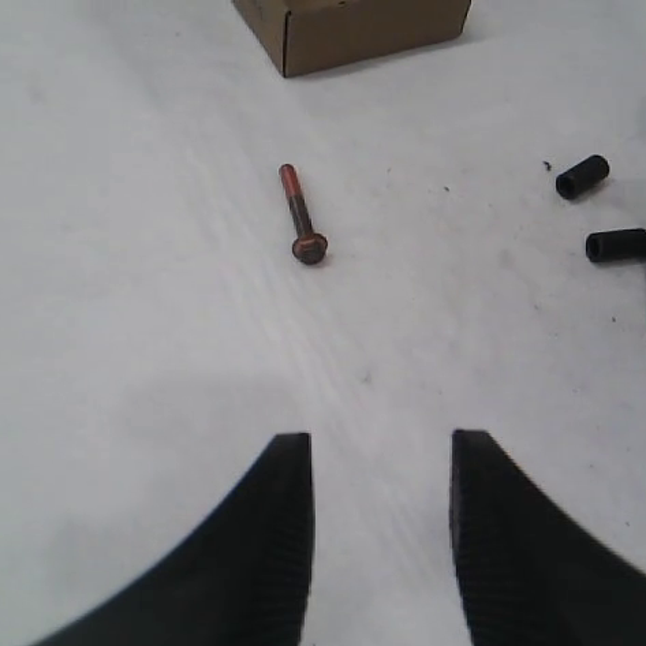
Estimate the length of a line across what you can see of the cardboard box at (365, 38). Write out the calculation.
Physical size ≈ 14.5 cm
Opposite edges: (258, 38), (452, 38)
Apparent size = 452 - 258 = 194 px
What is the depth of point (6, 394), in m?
0.31
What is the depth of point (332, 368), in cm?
34.0
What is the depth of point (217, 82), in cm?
44.6
